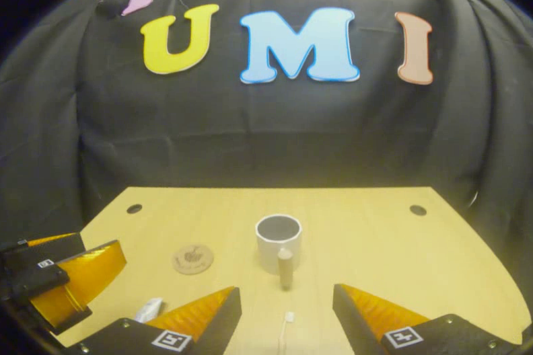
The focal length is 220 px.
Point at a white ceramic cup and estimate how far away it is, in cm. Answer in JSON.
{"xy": [278, 227], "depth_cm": 39.5}
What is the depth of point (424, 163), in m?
0.634
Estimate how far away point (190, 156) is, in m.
0.678
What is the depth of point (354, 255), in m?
0.408
